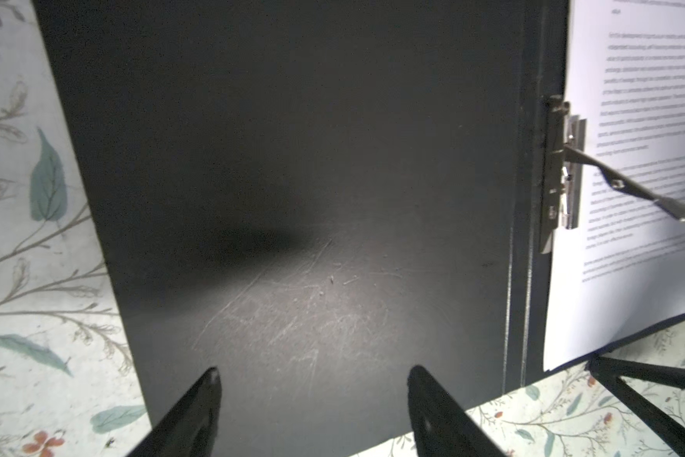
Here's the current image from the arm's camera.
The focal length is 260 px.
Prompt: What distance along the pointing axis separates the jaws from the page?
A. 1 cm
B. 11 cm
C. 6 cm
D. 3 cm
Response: B.

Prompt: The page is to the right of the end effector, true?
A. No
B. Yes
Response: B.

